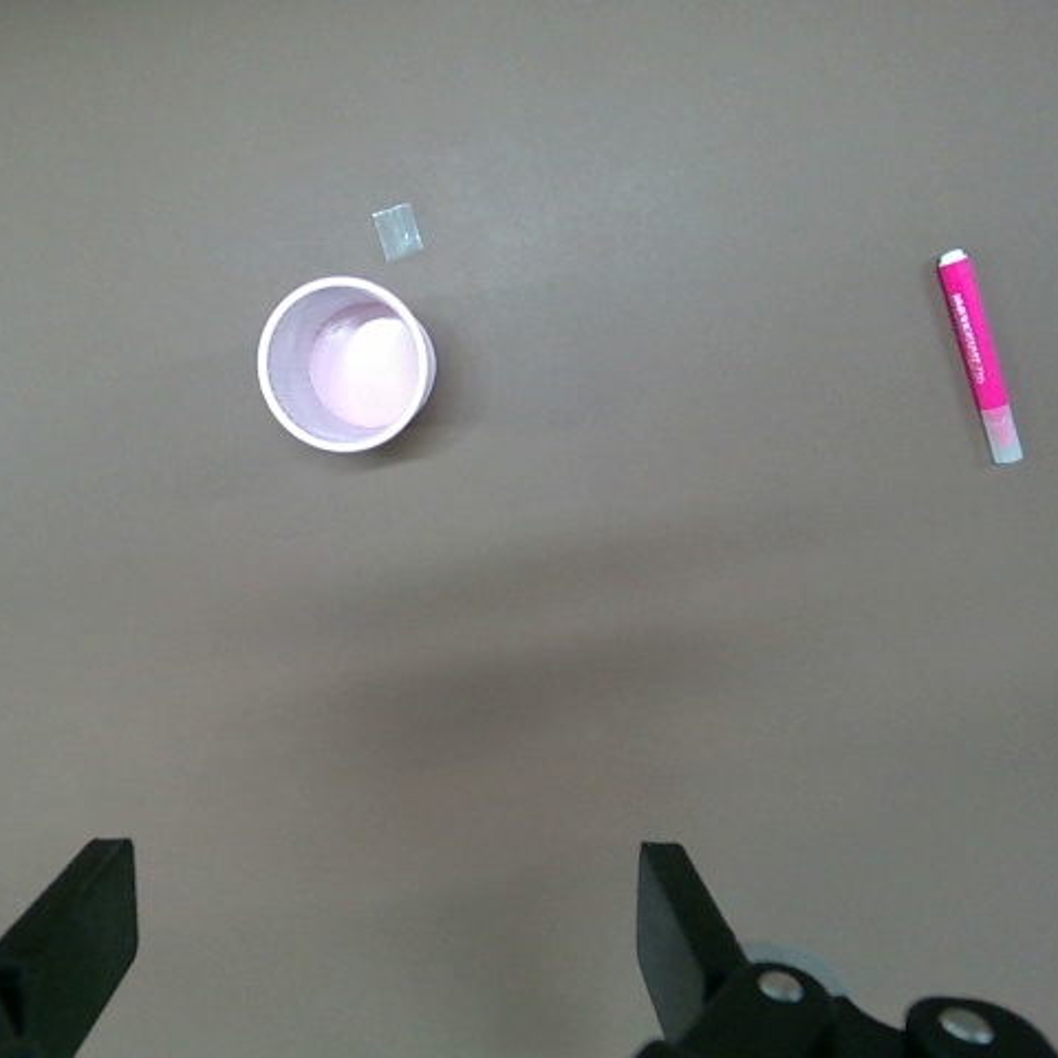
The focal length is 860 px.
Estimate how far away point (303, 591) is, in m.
0.572
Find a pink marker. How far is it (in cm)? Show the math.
Pixel: (957, 276)
Endpoints: (950, 253), (1010, 460)
Span in the image = √((1010 - 950)² + (460 - 253)²) = 216 px
True span ≈ 13.2 cm
Distance = focal length × true span / span in the image = 860 × 13.2 / 216 = 52.6 cm
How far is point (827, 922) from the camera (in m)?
0.592
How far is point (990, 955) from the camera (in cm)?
58.8
